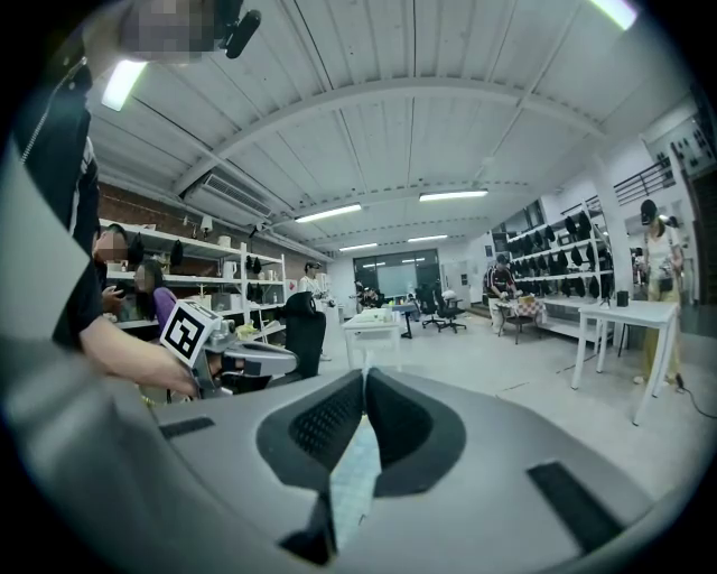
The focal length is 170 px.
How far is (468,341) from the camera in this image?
2.791 metres

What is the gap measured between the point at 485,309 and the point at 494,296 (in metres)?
2.127

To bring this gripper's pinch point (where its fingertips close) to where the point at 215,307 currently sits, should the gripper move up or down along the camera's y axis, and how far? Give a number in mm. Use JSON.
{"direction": "down", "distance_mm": 243}

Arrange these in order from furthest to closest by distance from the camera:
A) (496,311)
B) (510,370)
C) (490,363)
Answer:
(496,311) > (490,363) > (510,370)

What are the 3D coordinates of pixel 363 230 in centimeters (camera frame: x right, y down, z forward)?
(-5.0, -162.1, 489.5)

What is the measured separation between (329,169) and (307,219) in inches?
39.99

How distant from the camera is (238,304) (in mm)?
2106

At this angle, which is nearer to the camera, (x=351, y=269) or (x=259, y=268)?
(x=259, y=268)

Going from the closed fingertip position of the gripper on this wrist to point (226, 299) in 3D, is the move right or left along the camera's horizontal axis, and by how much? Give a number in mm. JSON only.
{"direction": "left", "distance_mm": 1879}

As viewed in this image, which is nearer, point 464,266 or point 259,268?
point 259,268

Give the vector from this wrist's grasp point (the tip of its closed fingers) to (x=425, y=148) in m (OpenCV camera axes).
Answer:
(0.823, -1.912, 1.762)

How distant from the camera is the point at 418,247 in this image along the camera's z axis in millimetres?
4814

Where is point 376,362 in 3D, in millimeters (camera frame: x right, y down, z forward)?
(183, 1219, 2501)

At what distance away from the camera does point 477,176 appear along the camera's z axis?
2104 mm

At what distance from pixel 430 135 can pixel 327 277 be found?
13.545 ft

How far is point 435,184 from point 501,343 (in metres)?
3.076

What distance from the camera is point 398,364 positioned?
1.611m

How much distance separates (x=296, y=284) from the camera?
3.682 m

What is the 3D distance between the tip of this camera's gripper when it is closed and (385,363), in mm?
2618

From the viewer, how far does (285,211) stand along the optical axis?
3.146 metres

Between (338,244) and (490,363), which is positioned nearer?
(490,363)

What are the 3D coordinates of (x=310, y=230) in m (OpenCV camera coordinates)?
(-1.492, -1.495, 4.402)

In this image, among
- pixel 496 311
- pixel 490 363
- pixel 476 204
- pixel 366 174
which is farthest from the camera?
pixel 476 204

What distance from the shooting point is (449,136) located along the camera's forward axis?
5.267 ft

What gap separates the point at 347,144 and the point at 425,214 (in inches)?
115.58

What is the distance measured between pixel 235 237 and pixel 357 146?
2.720m

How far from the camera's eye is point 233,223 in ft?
8.443
